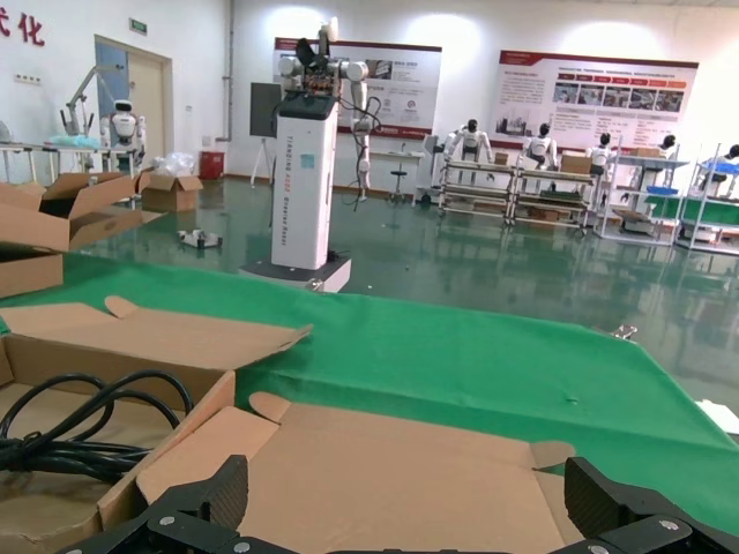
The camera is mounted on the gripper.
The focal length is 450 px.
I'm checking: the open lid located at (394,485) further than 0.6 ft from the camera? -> Yes.
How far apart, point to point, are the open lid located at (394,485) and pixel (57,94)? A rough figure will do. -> 19 ft.
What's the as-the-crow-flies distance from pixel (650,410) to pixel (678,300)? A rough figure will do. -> 13 ft.
